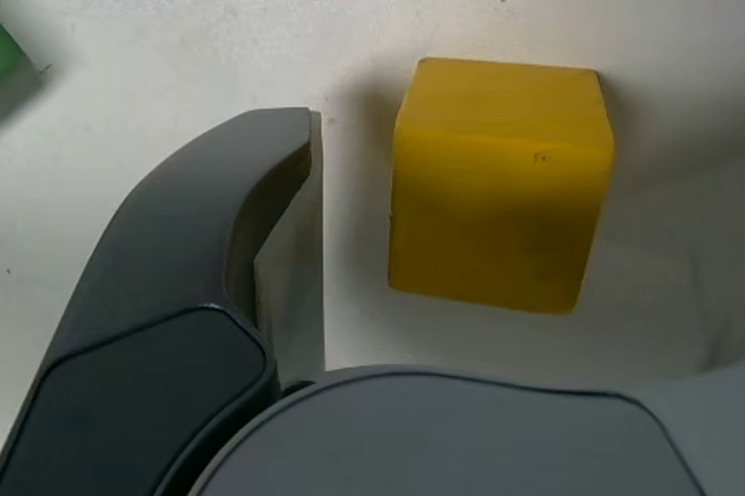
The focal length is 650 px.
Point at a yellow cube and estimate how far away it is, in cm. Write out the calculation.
Location: (498, 183)
Endpoints: (393, 178), (606, 194)
Size in pixels = √((606 - 393)² + (194 - 178)²) = 214 px
Actual size ≈ 3.6 cm
Distance = focal length × actual size / size in pixels = 650 × 3.6 / 214 = 10.9 cm
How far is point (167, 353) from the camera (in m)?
0.072
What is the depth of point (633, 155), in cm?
14.6
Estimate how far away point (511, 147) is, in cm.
10.9
